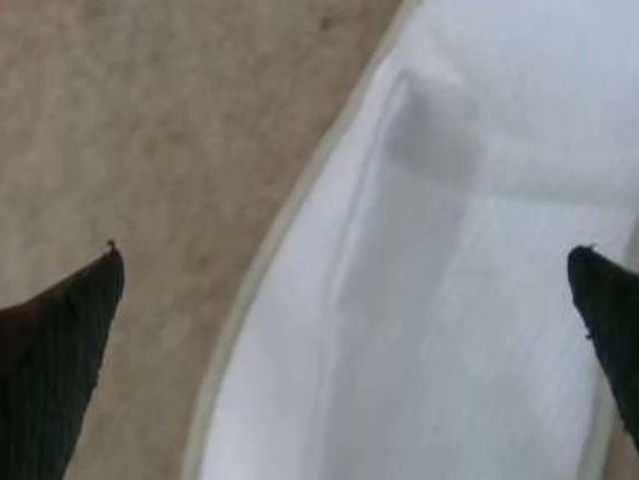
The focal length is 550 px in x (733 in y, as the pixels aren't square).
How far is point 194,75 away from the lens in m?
0.194

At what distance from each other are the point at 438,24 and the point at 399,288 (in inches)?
2.63

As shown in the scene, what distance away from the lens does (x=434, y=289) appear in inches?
6.37

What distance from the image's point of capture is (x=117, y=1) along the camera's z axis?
0.206 metres

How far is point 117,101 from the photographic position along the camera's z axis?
0.196 m

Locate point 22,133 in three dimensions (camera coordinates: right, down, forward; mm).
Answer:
(-113, -30, 201)

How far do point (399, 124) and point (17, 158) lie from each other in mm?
141

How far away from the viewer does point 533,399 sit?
5.99 inches

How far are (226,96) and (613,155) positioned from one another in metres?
0.125

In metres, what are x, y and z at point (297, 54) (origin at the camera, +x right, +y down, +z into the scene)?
(-0.008, -0.048, 0.188)

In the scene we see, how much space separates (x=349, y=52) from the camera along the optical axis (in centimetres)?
18.6

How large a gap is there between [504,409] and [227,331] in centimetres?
8.5

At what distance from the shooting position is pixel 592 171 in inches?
6.35

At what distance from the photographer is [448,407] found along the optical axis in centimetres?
15.5

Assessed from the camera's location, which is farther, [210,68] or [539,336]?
[210,68]

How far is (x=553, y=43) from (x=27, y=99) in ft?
0.616

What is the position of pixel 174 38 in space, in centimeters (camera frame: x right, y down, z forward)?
(-5.3, -5.5, 19.8)

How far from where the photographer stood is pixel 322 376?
0.164 meters

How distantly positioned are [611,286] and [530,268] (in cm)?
5.1
